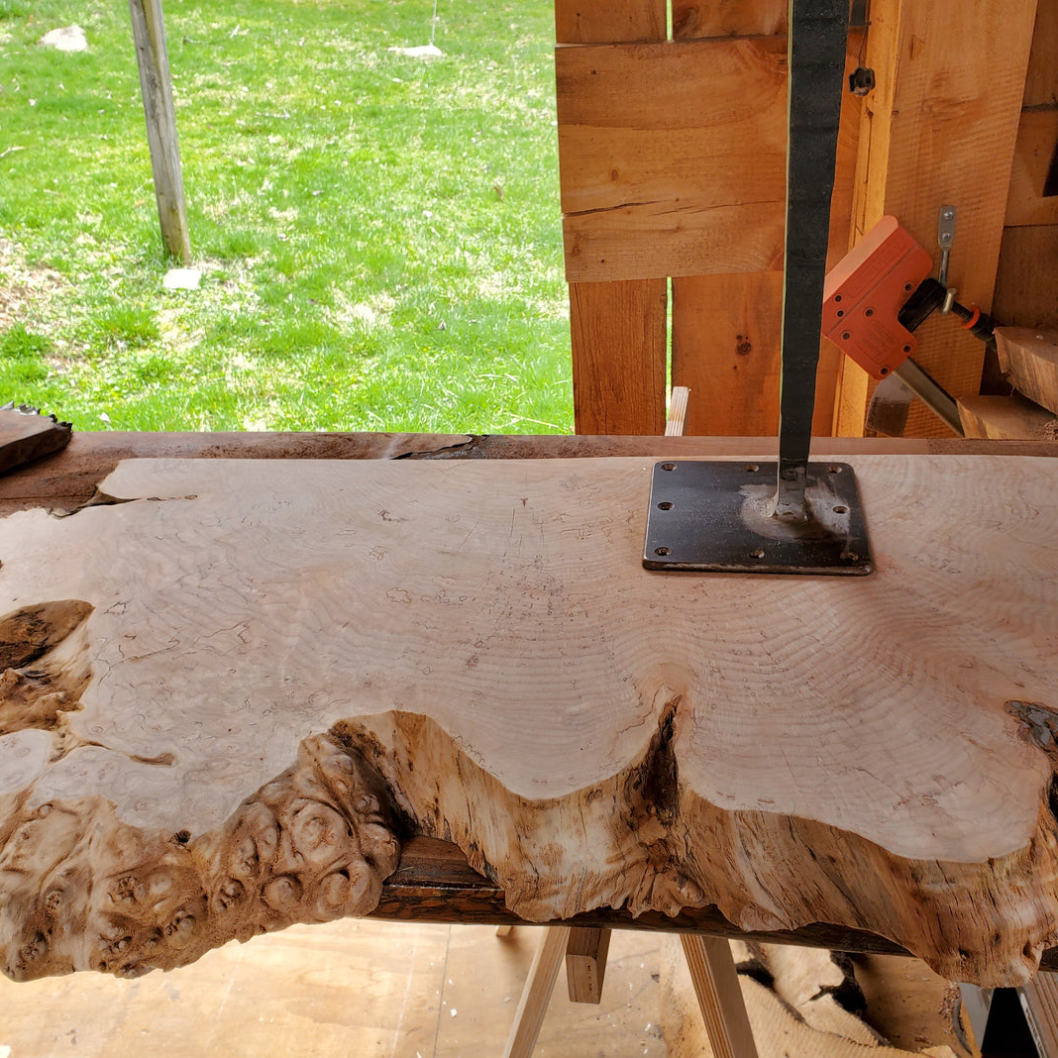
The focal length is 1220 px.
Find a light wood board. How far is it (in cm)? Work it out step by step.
Pixel: (673, 158)
Opposite edges: (624, 278), (718, 41)
Span in pixels = √((718 − 624)² + (278 − 41)²) = 255 px
Actual span ≈ 33.1 cm
Distance = focal length × actual span ÷ span in pixels = 1220 × 33.1 ÷ 255 = 158.4 cm
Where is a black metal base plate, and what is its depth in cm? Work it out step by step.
Pixel: (748, 524)
Opposite edges: (651, 513), (866, 527)
Span in pixels = √((866 − 651)² + (527 − 513)²) = 215 px
Actual span ≈ 18.9 cm
Distance = focal length × actual span ÷ span in pixels = 1220 × 18.9 ÷ 215 = 107.2 cm
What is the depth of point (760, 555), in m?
1.04
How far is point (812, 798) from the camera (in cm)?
82.7
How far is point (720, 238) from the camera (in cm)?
163.1
